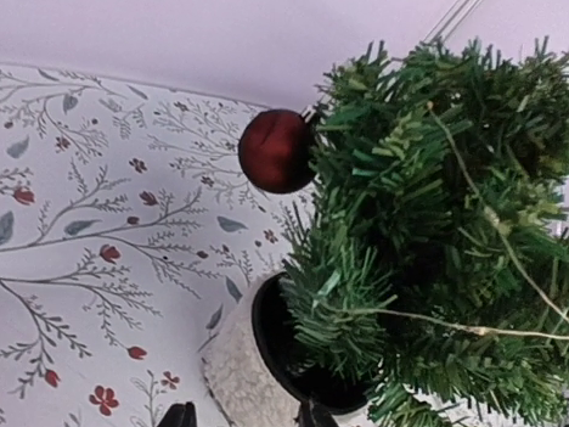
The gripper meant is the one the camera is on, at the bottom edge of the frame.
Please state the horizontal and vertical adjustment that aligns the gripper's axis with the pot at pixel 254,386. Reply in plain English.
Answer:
It's 0.1 inches right and 3.4 inches down.
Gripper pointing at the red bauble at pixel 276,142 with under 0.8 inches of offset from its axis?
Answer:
No.
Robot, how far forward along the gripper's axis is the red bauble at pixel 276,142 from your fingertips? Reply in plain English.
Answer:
5.7 inches forward.
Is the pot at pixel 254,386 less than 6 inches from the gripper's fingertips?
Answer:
Yes.
